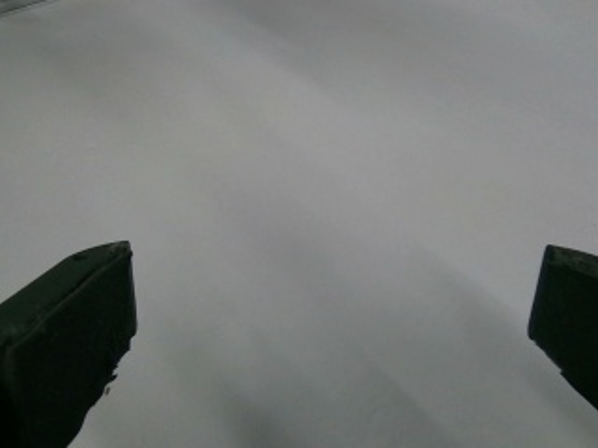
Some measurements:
What's the 3D distance pixel (447, 322) to pixel (413, 185)?
Answer:
64 millimeters
Quick one: pixel (413, 185) nearer the lens than pixel (488, 277)?
Answer:
No
Please estimate how far pixel (488, 277) lies from pixel (486, 402).
Answer:
46 millimeters
Would pixel (374, 336) be more than 100 millimeters from the camera in this shot?
Answer:
Yes
Camera-to-pixel (557, 176) range?
Answer:
184 millimeters
For this image, determine the depth of pixel (486, 402).
Answer:
125 millimeters
From where this photo was taken, how far away is pixel (447, 322)?
Answer:
141 millimeters
